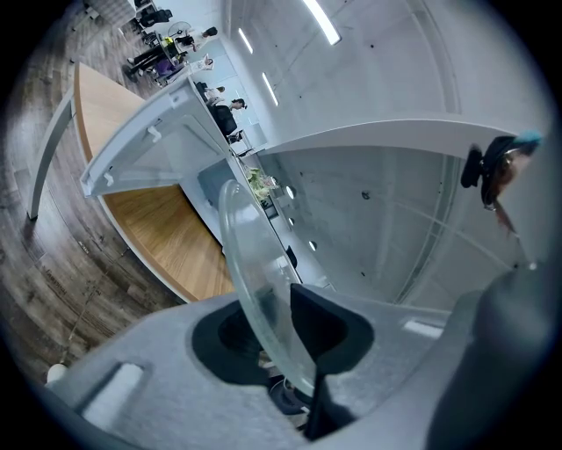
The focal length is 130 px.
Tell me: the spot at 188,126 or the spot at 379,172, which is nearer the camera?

The spot at 188,126.

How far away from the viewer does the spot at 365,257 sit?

3.43 metres.

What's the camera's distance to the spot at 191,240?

0.39 metres.

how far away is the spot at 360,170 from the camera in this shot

2.30 metres.

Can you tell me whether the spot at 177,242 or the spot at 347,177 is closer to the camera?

The spot at 177,242.

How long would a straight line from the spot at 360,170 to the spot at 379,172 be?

0.42 metres.

